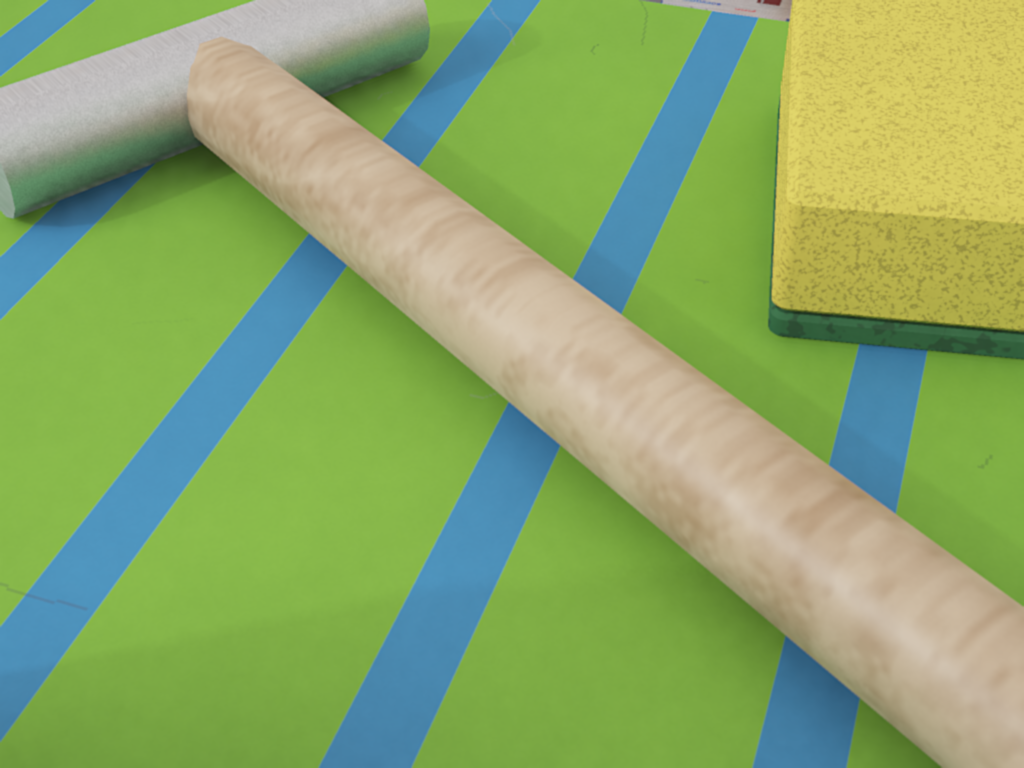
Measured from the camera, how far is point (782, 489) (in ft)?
0.664

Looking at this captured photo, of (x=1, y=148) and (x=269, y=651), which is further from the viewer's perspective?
(x=1, y=148)

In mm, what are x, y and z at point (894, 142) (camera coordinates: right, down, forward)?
(73, -46, 257)

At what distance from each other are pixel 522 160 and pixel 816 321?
0.088m

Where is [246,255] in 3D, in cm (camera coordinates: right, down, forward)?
(-5.7, -2.8, 29.1)

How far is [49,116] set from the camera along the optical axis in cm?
29.0

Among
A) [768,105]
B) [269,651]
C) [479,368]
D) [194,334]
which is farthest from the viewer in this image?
[768,105]

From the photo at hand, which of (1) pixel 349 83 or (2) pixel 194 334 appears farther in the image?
(1) pixel 349 83

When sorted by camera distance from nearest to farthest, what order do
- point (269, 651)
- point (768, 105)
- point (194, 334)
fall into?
point (269, 651)
point (194, 334)
point (768, 105)

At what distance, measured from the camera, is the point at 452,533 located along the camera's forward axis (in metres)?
0.231

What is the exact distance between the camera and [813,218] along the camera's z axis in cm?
24.7

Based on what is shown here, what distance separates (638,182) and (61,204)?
131 mm

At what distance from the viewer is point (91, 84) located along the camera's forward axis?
0.296 metres

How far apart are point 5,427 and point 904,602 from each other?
163 mm

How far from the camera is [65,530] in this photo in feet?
0.763

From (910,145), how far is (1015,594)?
88 millimetres

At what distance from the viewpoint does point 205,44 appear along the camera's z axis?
30.8 centimetres

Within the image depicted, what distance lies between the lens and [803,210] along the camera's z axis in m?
0.246

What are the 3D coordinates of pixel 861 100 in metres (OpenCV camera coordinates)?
(0.069, -0.056, 0.269)

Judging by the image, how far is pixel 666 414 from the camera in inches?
8.50

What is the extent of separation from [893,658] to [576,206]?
0.144 meters

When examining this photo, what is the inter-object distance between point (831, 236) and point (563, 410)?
0.206ft
